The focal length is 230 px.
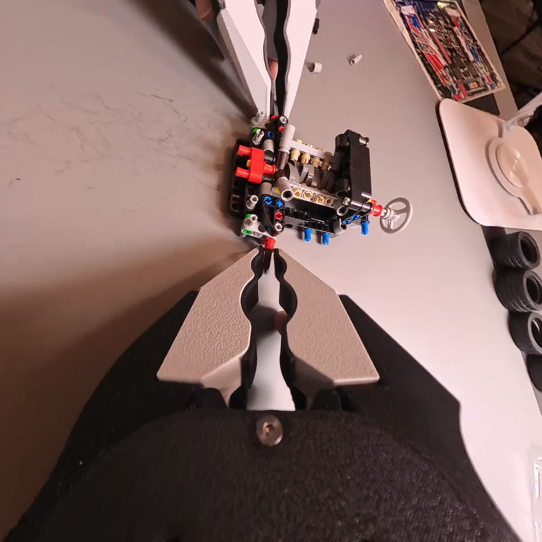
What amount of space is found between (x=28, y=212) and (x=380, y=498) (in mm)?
179

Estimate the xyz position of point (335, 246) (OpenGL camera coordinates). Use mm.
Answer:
(52, 19, -183)

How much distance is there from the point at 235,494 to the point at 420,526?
0.032 m

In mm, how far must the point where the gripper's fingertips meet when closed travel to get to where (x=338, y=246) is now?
64

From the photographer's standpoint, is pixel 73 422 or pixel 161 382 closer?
pixel 161 382

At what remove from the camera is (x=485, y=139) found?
0.300 metres

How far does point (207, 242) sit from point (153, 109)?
0.098 metres

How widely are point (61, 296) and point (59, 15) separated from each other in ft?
0.586

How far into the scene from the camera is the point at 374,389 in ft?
0.201

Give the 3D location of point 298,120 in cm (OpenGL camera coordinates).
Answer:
(2.4, 13.1, -19.7)

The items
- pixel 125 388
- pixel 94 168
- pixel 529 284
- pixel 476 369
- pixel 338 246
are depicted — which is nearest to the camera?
pixel 125 388

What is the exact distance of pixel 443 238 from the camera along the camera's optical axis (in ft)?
0.765

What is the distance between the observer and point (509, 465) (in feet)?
0.658

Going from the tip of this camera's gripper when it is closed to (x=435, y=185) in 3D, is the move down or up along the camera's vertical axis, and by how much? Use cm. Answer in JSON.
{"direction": "up", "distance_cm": 7.8}

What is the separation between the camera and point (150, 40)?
0.163m

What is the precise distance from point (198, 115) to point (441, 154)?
271mm

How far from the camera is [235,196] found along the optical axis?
148 mm

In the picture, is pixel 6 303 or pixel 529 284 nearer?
pixel 6 303

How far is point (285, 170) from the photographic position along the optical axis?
0.144 meters

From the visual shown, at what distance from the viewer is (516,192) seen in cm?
29.0

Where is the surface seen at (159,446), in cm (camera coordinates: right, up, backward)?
(-2.3, -3.6, -4.7)

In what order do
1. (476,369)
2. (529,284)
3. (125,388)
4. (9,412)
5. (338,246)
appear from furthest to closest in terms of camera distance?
(529,284) → (476,369) → (338,246) → (9,412) → (125,388)

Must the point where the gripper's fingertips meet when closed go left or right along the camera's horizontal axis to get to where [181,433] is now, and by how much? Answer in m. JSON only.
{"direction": "left", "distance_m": 0.019}

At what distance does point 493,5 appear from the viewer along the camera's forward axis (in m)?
2.327

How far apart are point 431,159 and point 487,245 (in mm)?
116

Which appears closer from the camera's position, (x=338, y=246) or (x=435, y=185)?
(x=338, y=246)

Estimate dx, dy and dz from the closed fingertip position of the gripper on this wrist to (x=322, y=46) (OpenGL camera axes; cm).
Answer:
(5.2, 21.2, -7.6)
